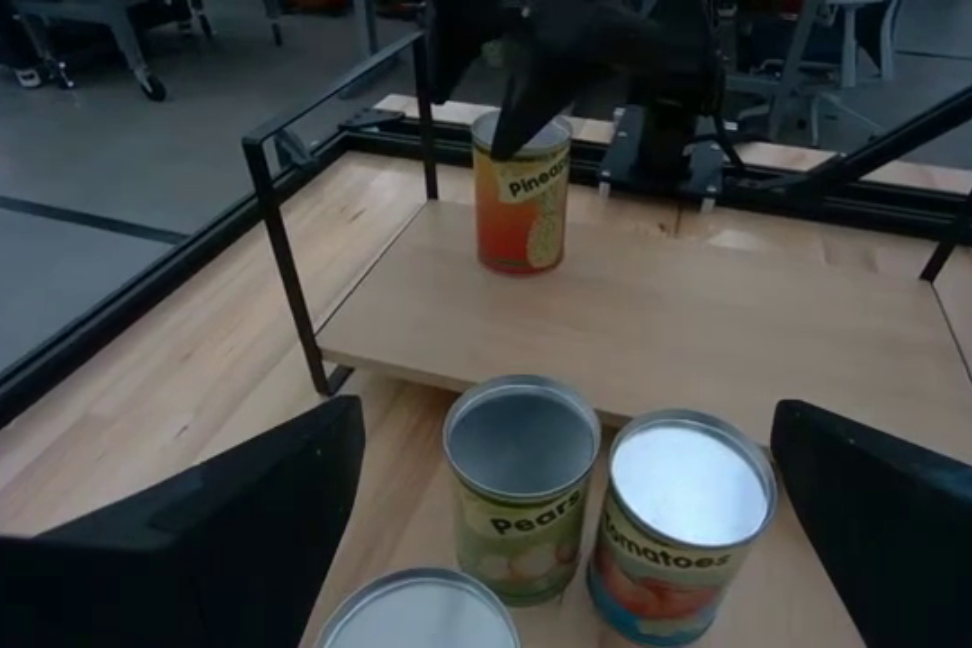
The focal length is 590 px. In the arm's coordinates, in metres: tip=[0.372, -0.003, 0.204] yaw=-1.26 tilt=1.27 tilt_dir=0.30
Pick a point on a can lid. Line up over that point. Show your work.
Can lid: pixel (425, 609)
Spot straight below the gripper: below the picture
Offset right in the picture ~ -0.040 m
Offset up in the picture ~ 0.025 m
Picture right, in the arm's axes = (cos(yaw), sin(yaw)) = (cos(-1.26), sin(-1.26)) = (0.306, -0.952)
Picture up, in the arm's axes = (-sin(yaw), cos(yaw)) = (0.952, 0.306)
Move = offset right * picture right + offset up * picture up = -0.040 * (0.306, -0.952) + 0.025 * (0.952, 0.306) = (0.012, 0.046) m
Target = tip + move = (0.372, -0.003) + (0.012, 0.046) = (0.384, 0.043) m
Distance to move = sqrt(0.012**2 + 0.046**2) = 0.048 m
Lined up before the move (within 0.02 m)? 0.048 >= 0.02, so no
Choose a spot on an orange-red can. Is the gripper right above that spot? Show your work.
Orange-red can: pixel (521, 186)
Spot straight below the gripper: below the picture
Offset right in the picture ~ -0.014 m
Offset up in the picture ~ 0.283 m
Picture right, in the arm's axes = (cos(yaw), sin(yaw)) = (cos(-1.26), sin(-1.26)) = (0.306, -0.952)
Picture up, in the arm's axes = (-sin(yaw), cos(yaw)) = (0.952, 0.306)
Move = offset right * picture right + offset up * picture up = -0.014 * (0.306, -0.952) + 0.283 * (0.952, 0.306) = (0.265, 0.100) m
Target = tip + move = (0.372, -0.003) + (0.265, 0.100) = (0.637, 0.097) m
Distance to move = sqrt(0.265**2 + 0.100**2) = 0.283 m
Lined up (within 0.02 m)? 0.283 >= 0.02, so no
